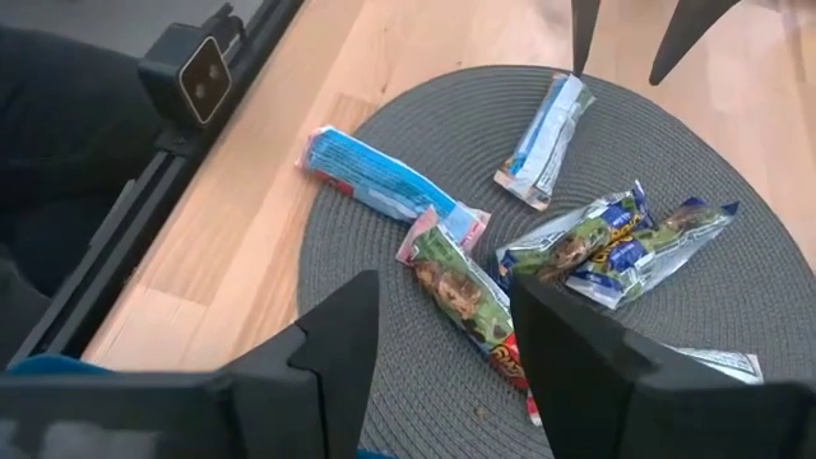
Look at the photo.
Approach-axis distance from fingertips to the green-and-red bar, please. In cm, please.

10.9 cm.

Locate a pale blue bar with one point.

x=383, y=179

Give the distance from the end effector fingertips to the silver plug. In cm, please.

I can't tell, because I don't see any silver plug.

